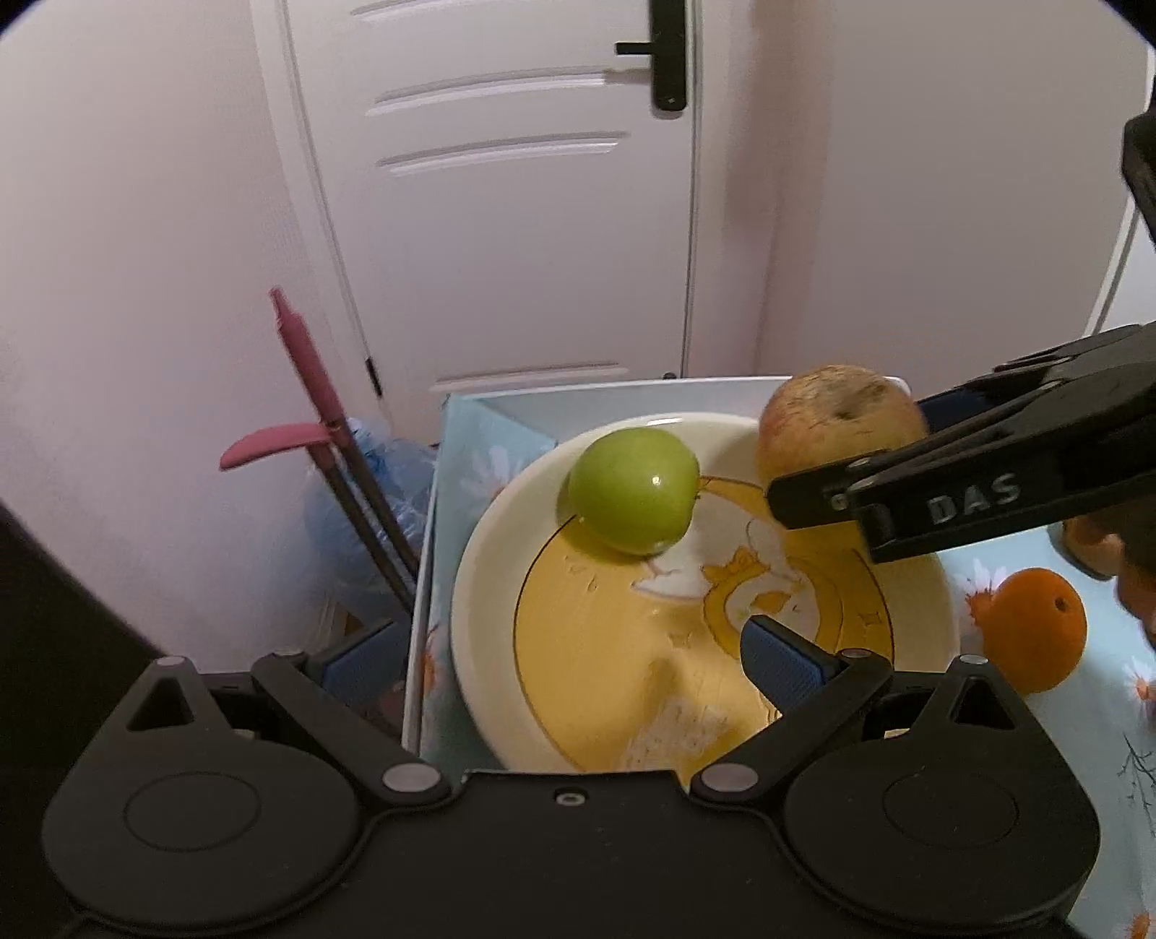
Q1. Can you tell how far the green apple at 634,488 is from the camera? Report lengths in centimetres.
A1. 20.7 cm

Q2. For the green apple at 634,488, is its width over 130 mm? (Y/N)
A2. N

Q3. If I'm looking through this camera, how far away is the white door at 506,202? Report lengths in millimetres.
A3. 960 mm

